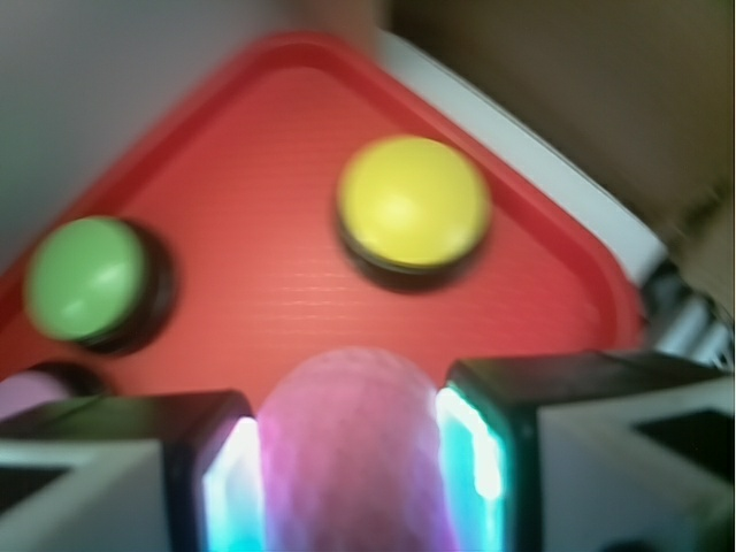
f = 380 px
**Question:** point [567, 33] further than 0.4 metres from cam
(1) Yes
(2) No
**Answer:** (2)

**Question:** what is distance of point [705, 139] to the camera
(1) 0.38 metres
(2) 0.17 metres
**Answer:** (2)

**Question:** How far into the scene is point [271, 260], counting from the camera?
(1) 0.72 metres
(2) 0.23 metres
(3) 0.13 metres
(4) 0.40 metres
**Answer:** (2)

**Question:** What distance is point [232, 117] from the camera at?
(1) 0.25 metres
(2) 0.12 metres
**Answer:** (1)

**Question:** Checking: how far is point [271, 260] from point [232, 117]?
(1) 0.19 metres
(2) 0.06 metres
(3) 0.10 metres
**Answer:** (3)

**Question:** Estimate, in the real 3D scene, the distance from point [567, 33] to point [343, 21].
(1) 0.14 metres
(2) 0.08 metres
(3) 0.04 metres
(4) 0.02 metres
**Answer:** (1)

